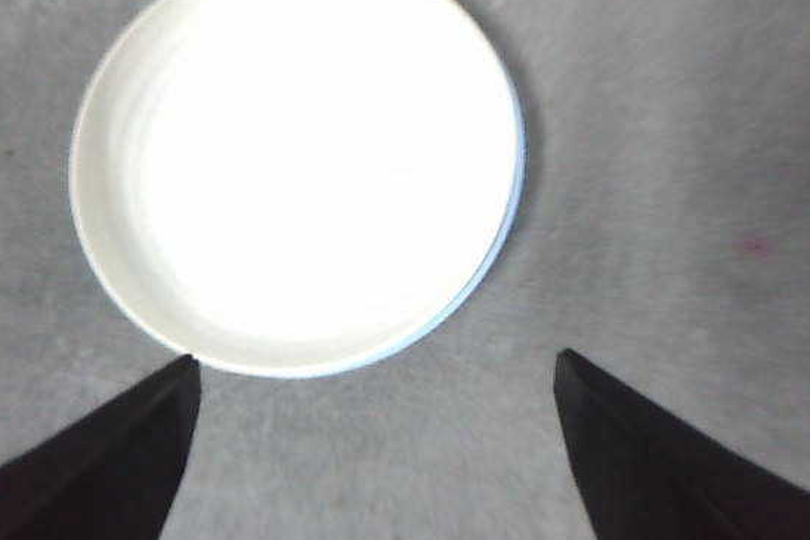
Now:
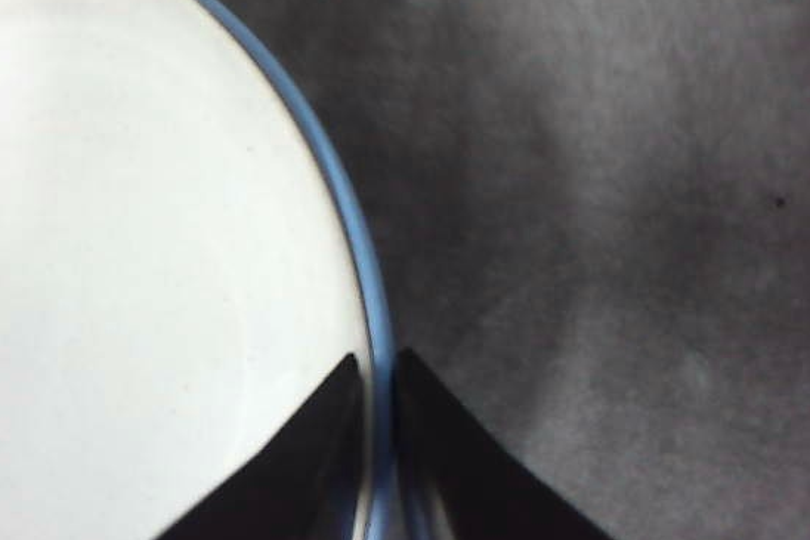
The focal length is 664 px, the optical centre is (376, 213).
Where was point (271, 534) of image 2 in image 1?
on the gripper
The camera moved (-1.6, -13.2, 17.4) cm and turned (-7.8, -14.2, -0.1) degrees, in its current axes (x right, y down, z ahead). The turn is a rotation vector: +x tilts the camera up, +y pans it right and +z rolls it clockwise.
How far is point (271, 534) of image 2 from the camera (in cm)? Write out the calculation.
In image 1: it moves with the camera, so can't triangulate
Depth: about 6.9 cm
